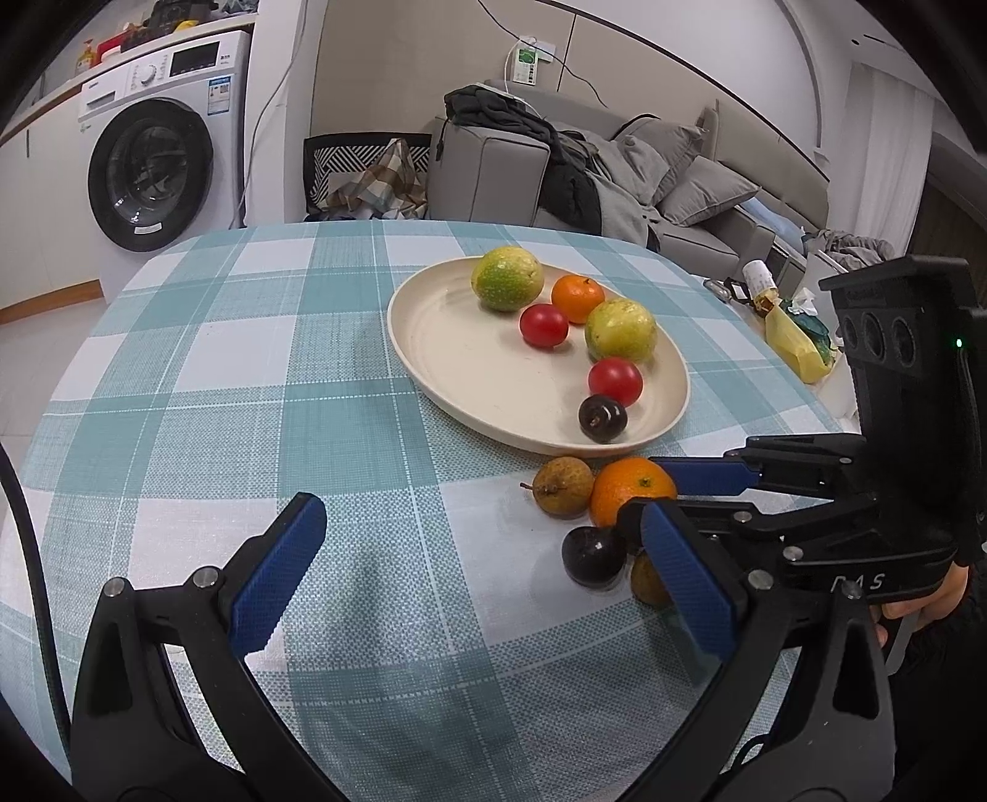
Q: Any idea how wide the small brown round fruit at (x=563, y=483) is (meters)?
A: approx. 0.027 meters
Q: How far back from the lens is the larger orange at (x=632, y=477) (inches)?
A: approx. 5.8 inches
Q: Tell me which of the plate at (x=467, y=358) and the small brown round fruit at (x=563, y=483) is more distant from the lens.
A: the plate
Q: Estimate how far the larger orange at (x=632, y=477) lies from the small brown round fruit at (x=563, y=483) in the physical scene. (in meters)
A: approx. 0.030 meters
